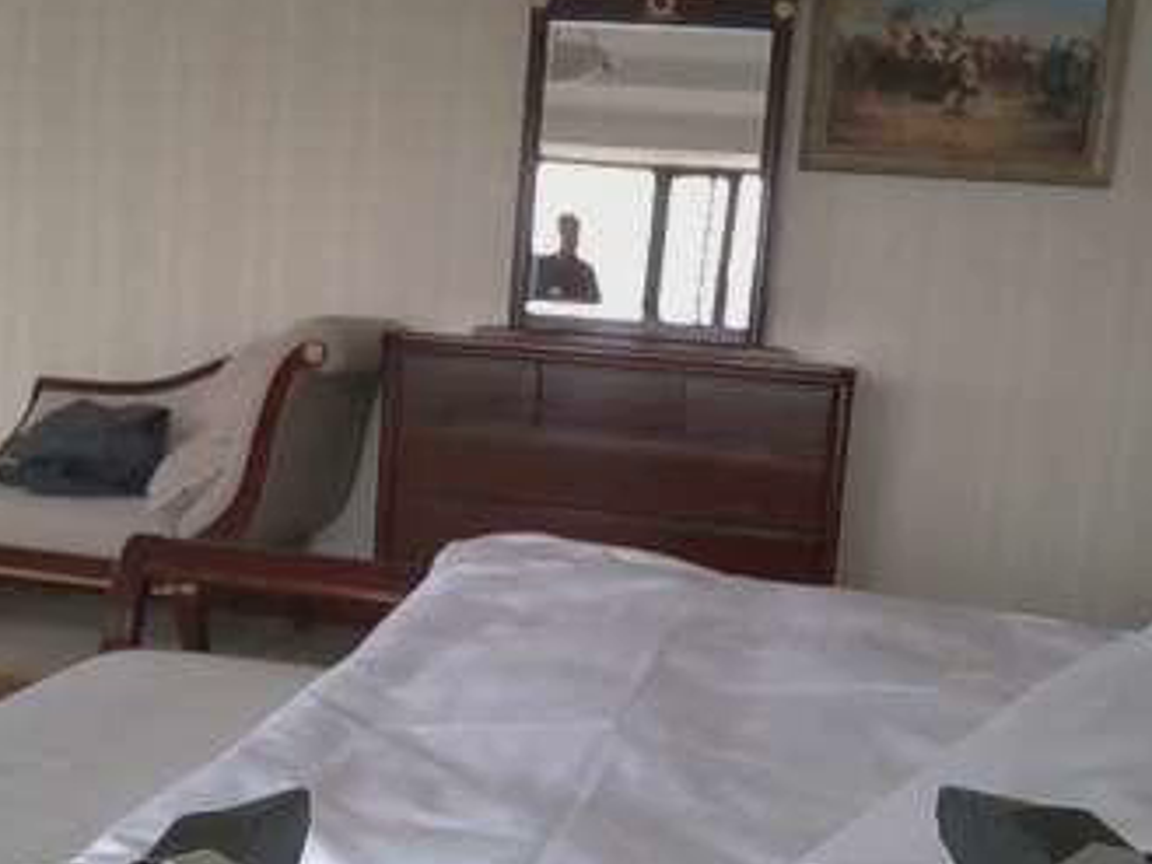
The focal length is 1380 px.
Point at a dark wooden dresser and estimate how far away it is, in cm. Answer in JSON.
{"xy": [681, 449], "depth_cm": 335.6}
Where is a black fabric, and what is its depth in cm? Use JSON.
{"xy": [75, 449], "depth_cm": 351.2}
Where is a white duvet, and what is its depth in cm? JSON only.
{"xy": [590, 743], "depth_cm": 108.3}
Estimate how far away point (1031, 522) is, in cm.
370.6
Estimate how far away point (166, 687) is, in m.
1.749
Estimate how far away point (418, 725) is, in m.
1.141
